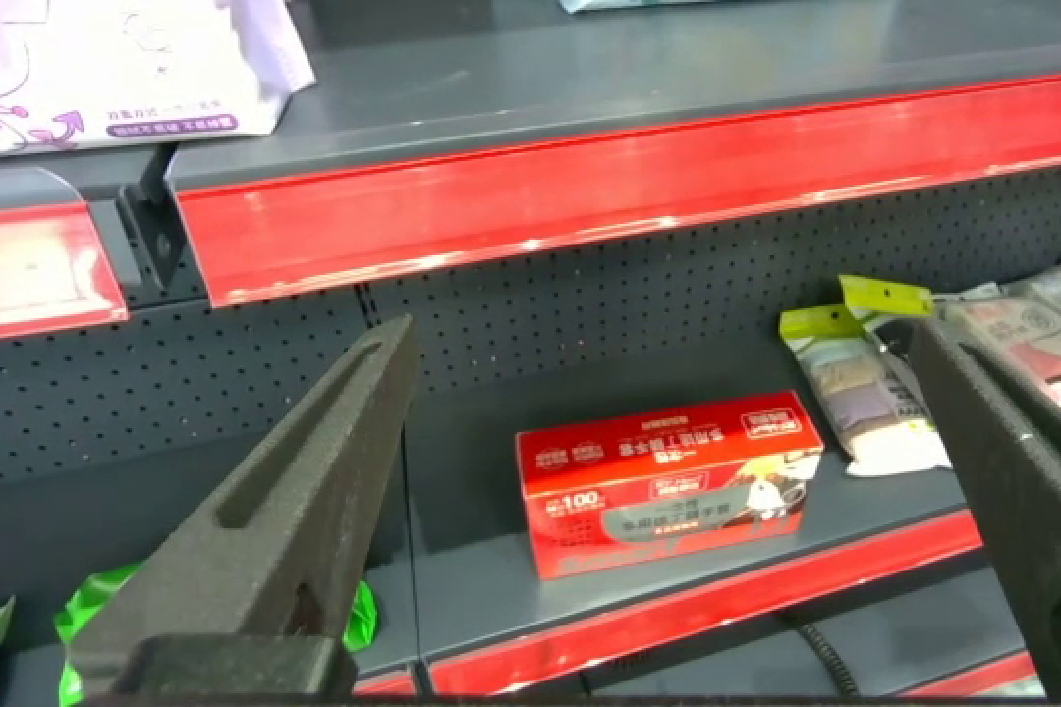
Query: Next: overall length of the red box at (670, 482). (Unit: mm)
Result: It's about 233 millimetres long.
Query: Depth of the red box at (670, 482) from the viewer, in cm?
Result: Its depth is about 49.3 centimetres.
